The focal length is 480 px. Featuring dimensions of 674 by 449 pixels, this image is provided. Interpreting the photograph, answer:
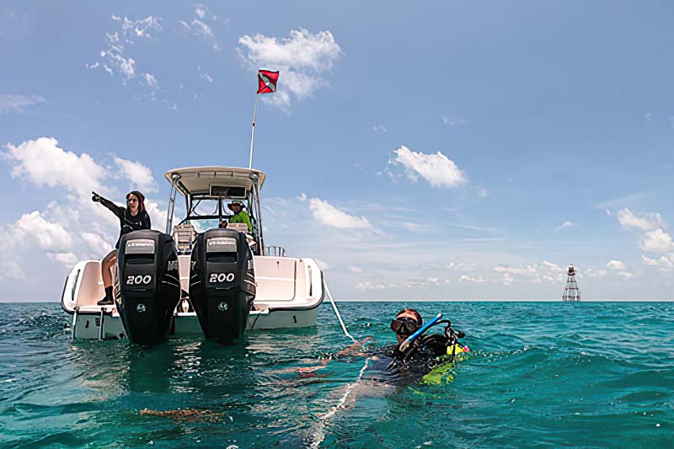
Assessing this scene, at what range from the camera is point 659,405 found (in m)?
3.71

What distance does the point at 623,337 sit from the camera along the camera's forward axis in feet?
28.6

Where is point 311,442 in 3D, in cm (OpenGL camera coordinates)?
(-15, -130, -287)

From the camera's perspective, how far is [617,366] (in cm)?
538

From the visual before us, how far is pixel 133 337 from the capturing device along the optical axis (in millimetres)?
5730

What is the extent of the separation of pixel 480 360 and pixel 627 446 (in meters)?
2.88

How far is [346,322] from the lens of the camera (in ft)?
41.9

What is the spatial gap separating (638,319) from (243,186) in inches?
463

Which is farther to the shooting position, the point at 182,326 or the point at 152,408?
the point at 182,326

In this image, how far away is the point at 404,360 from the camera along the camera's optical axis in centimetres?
475

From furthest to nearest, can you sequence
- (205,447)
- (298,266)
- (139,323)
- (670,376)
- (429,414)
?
(298,266) → (139,323) → (670,376) → (429,414) → (205,447)

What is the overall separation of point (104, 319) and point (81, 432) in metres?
4.26

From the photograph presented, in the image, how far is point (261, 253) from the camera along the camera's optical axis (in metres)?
9.76

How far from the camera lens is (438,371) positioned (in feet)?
15.4

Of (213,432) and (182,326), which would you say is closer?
(213,432)

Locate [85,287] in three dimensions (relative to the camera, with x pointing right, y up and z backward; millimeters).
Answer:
(-4049, -1017, -7738)

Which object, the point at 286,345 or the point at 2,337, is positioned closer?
the point at 286,345

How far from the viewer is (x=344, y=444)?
286 centimetres

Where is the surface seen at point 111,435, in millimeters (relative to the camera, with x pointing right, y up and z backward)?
(-1409, -1316, -3004)

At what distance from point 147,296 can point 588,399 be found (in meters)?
4.65

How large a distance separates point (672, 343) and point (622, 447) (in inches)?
236

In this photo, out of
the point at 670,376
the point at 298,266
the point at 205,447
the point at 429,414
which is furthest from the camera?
the point at 298,266

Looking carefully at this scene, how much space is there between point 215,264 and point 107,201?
2.56 metres
